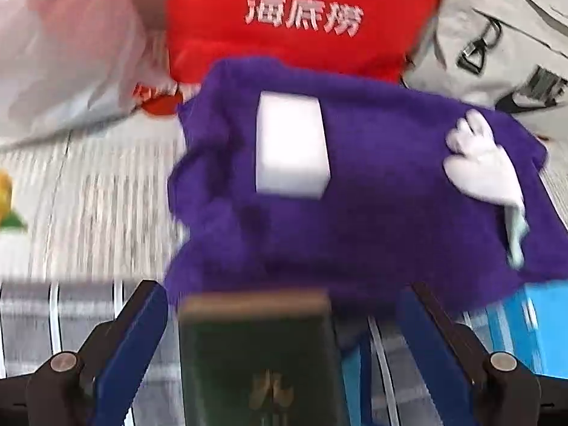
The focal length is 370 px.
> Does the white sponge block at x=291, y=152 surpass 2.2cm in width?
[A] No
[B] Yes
B
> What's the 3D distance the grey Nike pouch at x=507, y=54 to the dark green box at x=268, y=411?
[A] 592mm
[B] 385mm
B
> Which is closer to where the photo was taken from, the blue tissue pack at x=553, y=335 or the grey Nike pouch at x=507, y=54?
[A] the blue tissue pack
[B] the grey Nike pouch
A
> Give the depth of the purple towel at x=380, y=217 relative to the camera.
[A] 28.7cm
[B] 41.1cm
A
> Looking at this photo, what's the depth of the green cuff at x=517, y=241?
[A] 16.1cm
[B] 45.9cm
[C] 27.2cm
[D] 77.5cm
C
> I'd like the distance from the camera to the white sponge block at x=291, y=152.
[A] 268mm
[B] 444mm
A
